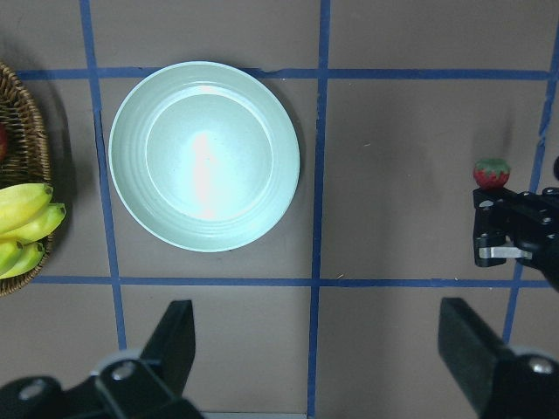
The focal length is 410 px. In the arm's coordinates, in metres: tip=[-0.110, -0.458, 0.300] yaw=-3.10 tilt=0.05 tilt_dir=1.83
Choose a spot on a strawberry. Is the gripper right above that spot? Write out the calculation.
Strawberry: at (492, 172)
Spot straight below the gripper: (300, 176)
Offset right in the image ≈ 0.190 m
Offset up in the image ≈ 0.005 m
Image right, in the arm's axes = (cos(yaw), sin(yaw)) = (cos(-3.10), sin(-3.10)) = (-0.999, -0.042)
Image up, in the arm's axes = (-sin(yaw), cos(yaw)) = (0.042, -0.999)
Move = offset right × image right + offset up × image up = 0.190 × (-0.999, -0.042) + 0.005 × (0.042, -0.999) = (-0.190, -0.013) m
Target = tip + move = (-0.110, -0.458) + (-0.190, -0.013) = (-0.300, -0.471) m
Length of the move = √((-0.190)² + (-0.013)²) = 0.190 m
Lined up (within 0.02 m)? 0.190 ≥ 0.02, so no
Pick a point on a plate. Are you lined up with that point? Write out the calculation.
Plate: at (204, 147)
Spot straight below the gripper: (300, 176)
Offset right in the image ≈ -0.102 m
Offset up in the image ≈ 0.031 m
Image right, in the arm's axes = (cos(yaw), sin(yaw)) = (cos(-3.10), sin(-3.10)) = (-0.999, -0.042)
Image up, in the arm's axes = (-sin(yaw), cos(yaw)) = (0.042, -0.999)
Move = offset right × image right + offset up × image up = -0.102 × (-0.999, -0.042) + 0.031 × (0.042, -0.999) = (0.103, -0.027) m
Target = tip + move = (-0.110, -0.458) + (0.103, -0.027) = (-0.007, -0.485) m
Length of the move = √(0.103² + (-0.027)²) = 0.106 m
Lined up (within 0.02 m)? 0.106 ≥ 0.02, so no
